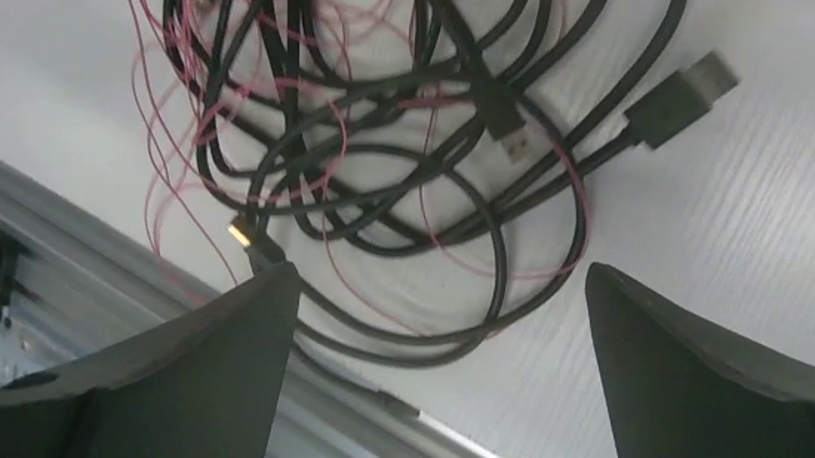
Measured end to end, the black USB plug at (686,94) is approximately 4 cm.
To grasp the black USB plug at (686,94), the gripper must open about 2 cm.
From the lens, the black USB plug at (686,94) is about 21 cm away.
